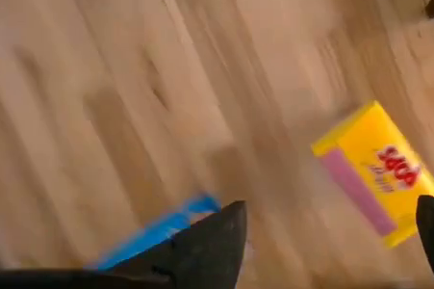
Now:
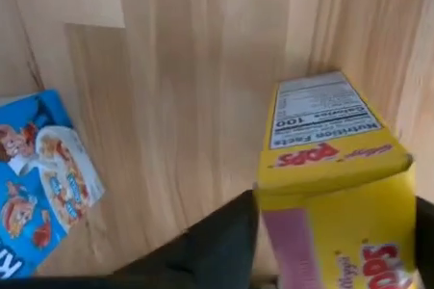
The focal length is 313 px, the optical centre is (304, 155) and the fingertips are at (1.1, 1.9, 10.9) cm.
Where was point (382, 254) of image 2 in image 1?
[389, 153]
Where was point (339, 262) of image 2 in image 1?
[369, 168]
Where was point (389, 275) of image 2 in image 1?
[402, 165]
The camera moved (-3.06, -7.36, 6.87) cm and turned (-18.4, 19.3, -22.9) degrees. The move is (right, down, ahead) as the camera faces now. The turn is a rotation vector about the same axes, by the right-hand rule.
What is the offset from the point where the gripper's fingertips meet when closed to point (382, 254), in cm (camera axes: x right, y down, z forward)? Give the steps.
In image 1: (389, 153)
Lens distortion: small
Corrected for the turn = (389, 153) rotated by (18.4, -19.3, 22.9) degrees = (299, 66)
Disparity in y = 66 - 254 = -188 px
Pixels from centre = 66 - 155 = -89 px
Depth = (focal length * move down - pixels from centre * move ahead) / disparity = (313 * (-7.36) - (-89) * 6.87) / (-188) = (-2303.68 - (-611.43)) / (-188) = -1692.25 / (-188) = 9.0 cm
Right of the camera = (x - centre x) * depth / focal length = (382 - 304) * 9.0 / 313 = 2.2 cm
Down from the camera = (y - centre y) * depth / focal length = (254 - 155) * 9.0 / 313 = 2.8 cm
Offset = (right, down, depth) - fingertips = (2.2, 2.8, 9.0) - (1.1, 1.9, 10.9) = (1.1, 0.9, -1.9) cm
Would closing now pinch that exact spot? yes
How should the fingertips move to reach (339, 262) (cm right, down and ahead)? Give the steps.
In image 1: (369, 168)
Lens distortion: small
Corrected for the turn = (369, 168) rotated by (18.4, -19.3, 22.9) degrees = (275, 71)
Disparity in y = 71 - 262 = -191 px
Pixels from centre = 71 - 155 = -84 px
Depth = (focal length * move down - pixels from centre * move ahead) / disparity = (313 * (-7.36) - (-84) * 6.87) / (-191) = (-2303.68 - (-577.08)) / (-191) = -1726.6 / (-191) = 9.0 cm
Right of the camera = (x - centre x) * depth / focal length = (339 - 304) * 9.0 / 313 = 1.0 cm
Down from the camera = (y - centre y) * depth / focal length = (262 - 155) * 9.0 / 313 = 3.1 cm
Offset = (right, down, depth) - fingertips = (1.0, 3.1, 9.0) - (1.1, 1.9, 10.9) = (-0.1, 1.2, -1.9) cm
Would closing now pinch that exact spot? yes
